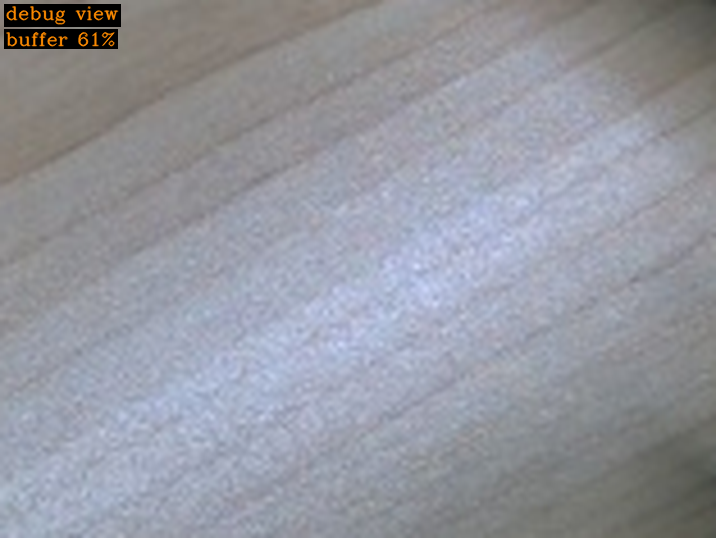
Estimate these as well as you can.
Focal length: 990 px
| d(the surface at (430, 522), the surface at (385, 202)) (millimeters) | 36 |
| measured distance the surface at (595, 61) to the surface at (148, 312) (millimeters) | 63 |
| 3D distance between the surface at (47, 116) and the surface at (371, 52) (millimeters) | 39 |
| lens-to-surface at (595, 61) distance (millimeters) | 128 |
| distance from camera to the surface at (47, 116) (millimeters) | 111 |
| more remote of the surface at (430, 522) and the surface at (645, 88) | surface at (645, 88) |
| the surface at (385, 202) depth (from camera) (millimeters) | 114 |
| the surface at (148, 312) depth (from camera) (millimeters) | 103 |
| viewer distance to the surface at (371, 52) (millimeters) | 122 |
